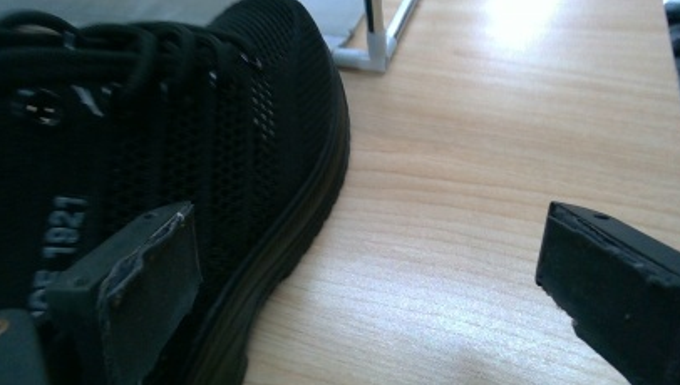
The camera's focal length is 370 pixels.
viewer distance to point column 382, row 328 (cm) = 14.3
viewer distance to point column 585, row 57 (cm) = 21.7
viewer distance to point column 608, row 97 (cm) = 19.7
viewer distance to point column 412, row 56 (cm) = 23.9
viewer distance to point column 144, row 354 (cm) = 6.6
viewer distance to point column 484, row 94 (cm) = 21.1
